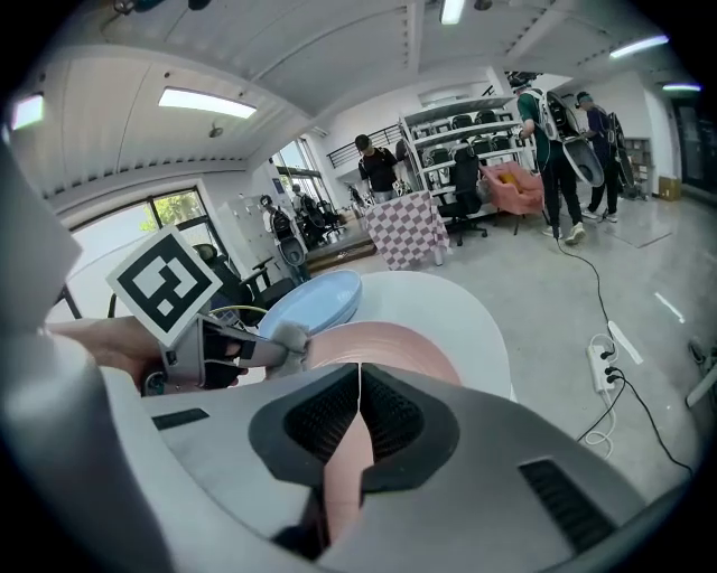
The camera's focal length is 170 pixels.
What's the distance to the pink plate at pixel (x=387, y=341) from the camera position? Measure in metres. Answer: about 0.208 metres
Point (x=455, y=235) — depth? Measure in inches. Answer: about 81.6 inches
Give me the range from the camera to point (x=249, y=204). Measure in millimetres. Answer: about 2539 millimetres
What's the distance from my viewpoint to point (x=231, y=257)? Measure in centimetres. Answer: about 266.4 centimetres
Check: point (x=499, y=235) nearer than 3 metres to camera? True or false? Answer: true
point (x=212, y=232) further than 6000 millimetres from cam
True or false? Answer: false
